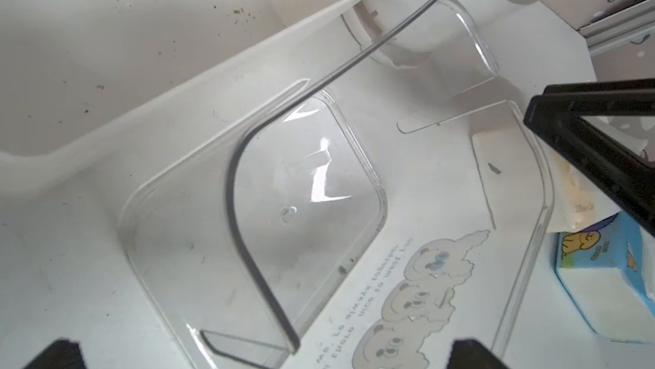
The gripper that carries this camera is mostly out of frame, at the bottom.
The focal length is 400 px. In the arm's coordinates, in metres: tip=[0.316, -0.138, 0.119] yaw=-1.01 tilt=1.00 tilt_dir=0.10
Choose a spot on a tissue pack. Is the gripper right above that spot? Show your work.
Tissue pack: at (613, 281)
Where the gripper would land: (129, 332)
Error right in the image ≈ 0.433 m
Error up in the image ≈ 0.027 m
Image right, in the arm's axes = (cos(yaw), sin(yaw)) = (cos(-1.01), sin(-1.01)) = (0.532, -0.847)
Image up, in the arm's axes = (-sin(yaw), cos(yaw)) = (0.847, 0.532)
Move = error right × image right + error up × image up = 0.433 × (0.532, -0.847) + 0.027 × (0.847, 0.532) = (0.253, -0.352) m
New position = tip + move = (0.316, -0.138) + (0.253, -0.352) = (0.569, -0.490) m
Length of the move = √(0.253² + (-0.352)²) = 0.433 m
Lined up (within 0.02 m)? 0.433 ≥ 0.02, so no
